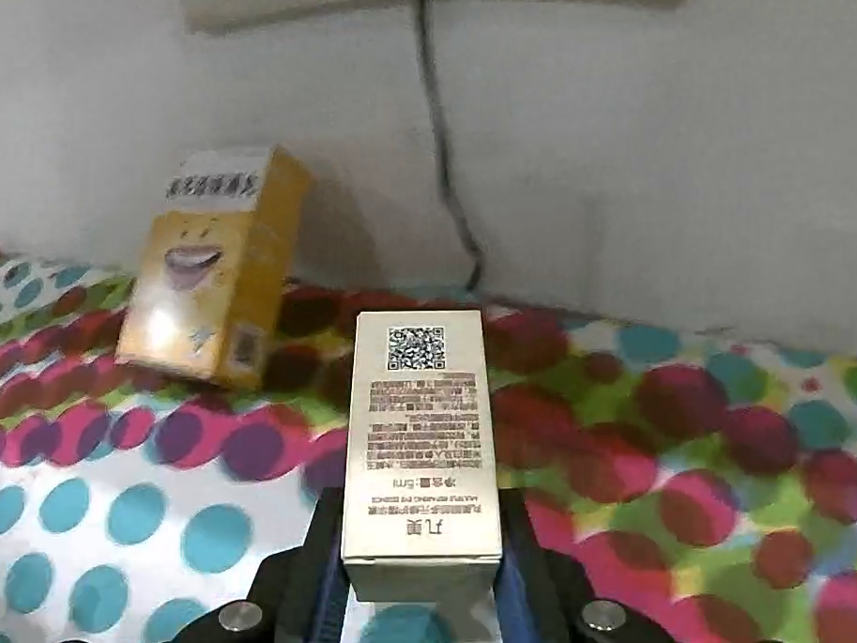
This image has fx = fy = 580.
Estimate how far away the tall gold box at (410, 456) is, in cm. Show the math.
Physical span ≈ 2.8 cm
Edge pixels: (346, 456), (495, 456)
Span in pixels = 495 - 346 = 149 px
Distance = focal length · physical span / span in pixels = 580 · 2.8 / 149 = 10.9 cm
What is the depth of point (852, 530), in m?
0.127
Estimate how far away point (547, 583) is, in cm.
8.7
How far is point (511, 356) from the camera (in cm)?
19.7
